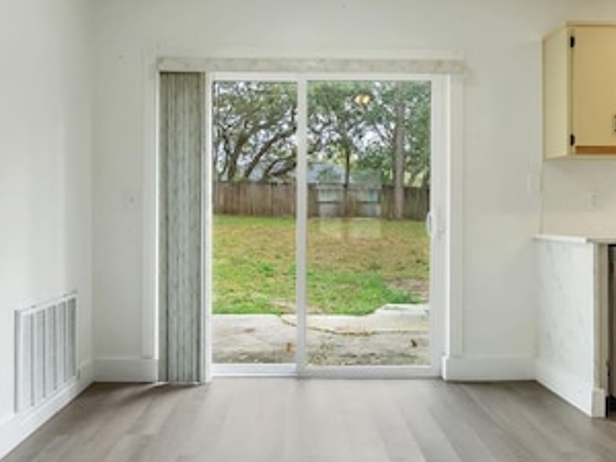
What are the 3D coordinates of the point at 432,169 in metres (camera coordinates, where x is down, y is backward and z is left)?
(-0.41, -3.87, -0.82)

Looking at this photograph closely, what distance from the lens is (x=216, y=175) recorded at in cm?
386

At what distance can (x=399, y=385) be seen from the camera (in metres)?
3.68

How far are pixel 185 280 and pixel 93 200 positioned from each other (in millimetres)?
769

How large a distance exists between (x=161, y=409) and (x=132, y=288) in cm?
87

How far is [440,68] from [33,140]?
2389mm

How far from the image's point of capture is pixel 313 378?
12.5 ft

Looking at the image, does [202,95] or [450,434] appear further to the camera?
[202,95]

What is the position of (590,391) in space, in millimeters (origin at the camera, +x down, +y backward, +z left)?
(844, -3120, -1494)

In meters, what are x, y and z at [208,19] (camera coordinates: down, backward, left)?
(-1.34, -3.72, 0.62)

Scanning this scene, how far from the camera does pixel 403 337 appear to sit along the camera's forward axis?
12.8ft

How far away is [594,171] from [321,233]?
1799 millimetres

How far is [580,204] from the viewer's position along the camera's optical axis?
3779 mm

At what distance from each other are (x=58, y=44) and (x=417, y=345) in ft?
9.25

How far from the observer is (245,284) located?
3901 millimetres

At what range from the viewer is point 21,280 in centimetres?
279

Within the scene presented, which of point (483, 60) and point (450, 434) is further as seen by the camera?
point (483, 60)

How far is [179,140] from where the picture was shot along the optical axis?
3.69 metres

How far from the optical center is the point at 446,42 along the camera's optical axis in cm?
375

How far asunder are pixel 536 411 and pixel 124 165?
2.81 m
